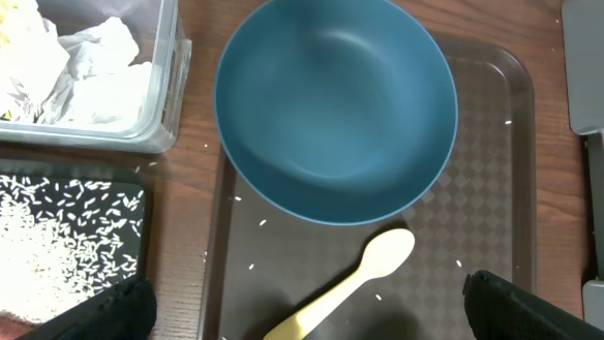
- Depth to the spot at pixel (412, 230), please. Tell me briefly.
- Around 31.2 centimeters.
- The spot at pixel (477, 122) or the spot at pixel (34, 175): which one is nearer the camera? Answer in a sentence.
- That would be the spot at pixel (34, 175).
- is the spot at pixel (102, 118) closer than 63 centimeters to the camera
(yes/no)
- yes
